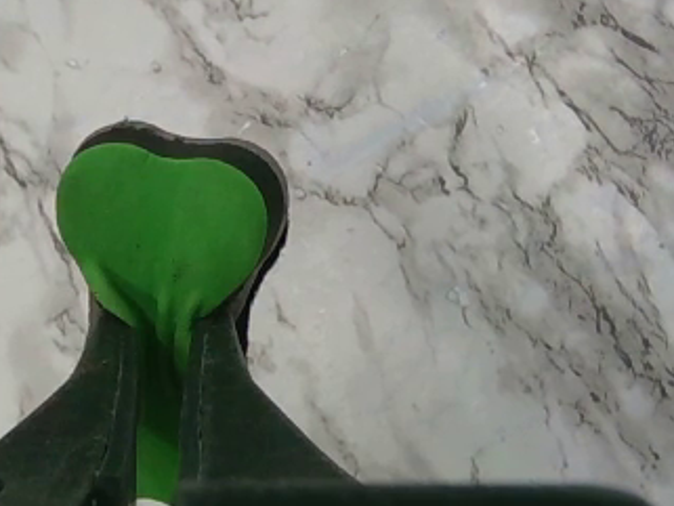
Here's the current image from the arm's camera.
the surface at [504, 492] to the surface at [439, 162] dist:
25.5 cm.
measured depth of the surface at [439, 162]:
28.6 cm.
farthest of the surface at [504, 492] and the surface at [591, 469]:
The surface at [591, 469].
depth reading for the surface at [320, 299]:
29.3 cm.
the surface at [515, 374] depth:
26.8 cm.
